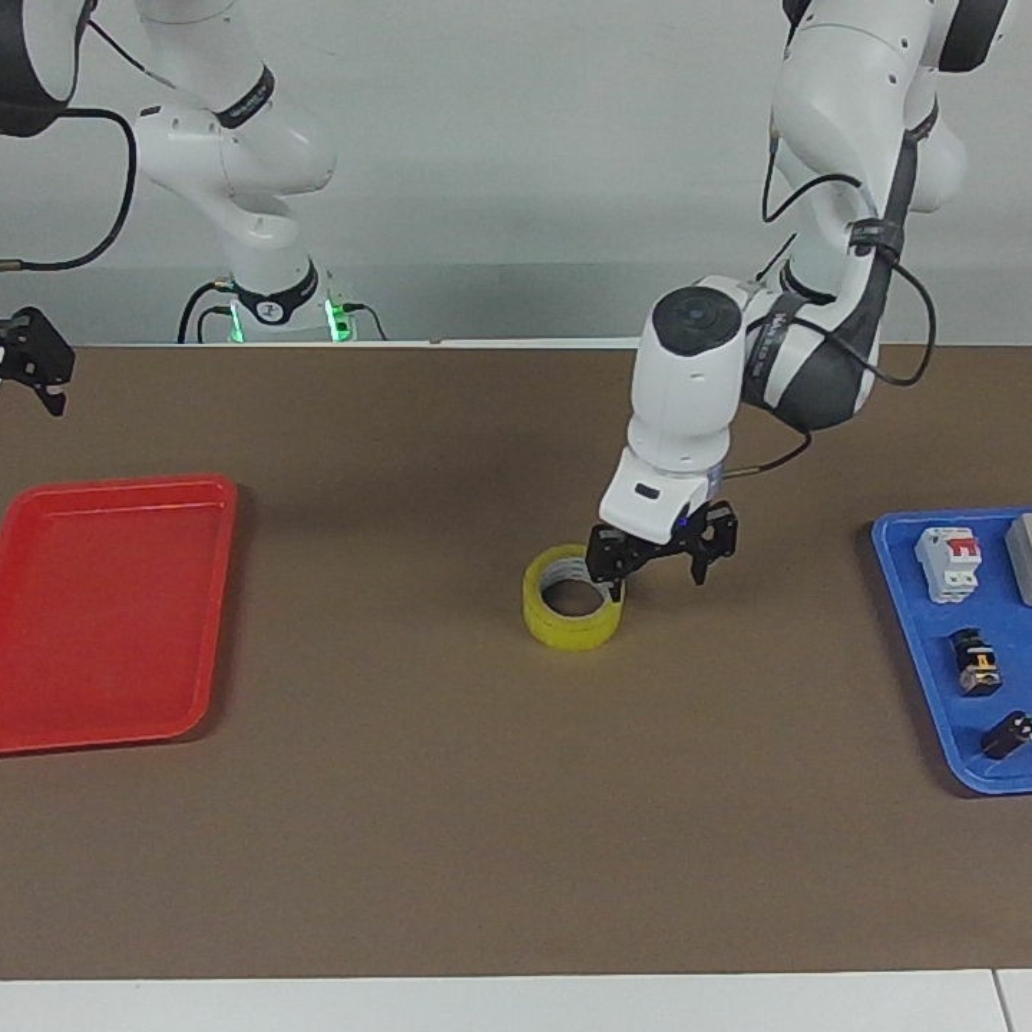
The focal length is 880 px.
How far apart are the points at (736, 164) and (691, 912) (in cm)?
142.4
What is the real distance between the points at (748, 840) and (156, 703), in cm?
61.9
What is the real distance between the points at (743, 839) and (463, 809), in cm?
27.4
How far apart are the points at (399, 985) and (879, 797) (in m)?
0.491
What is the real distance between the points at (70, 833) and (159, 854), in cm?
9.2
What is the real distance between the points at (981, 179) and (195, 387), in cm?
155.3
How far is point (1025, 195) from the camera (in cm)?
181.4
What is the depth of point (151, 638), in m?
0.963
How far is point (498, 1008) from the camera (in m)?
0.766
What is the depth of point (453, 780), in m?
0.880
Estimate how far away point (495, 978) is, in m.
0.778
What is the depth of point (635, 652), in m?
0.968
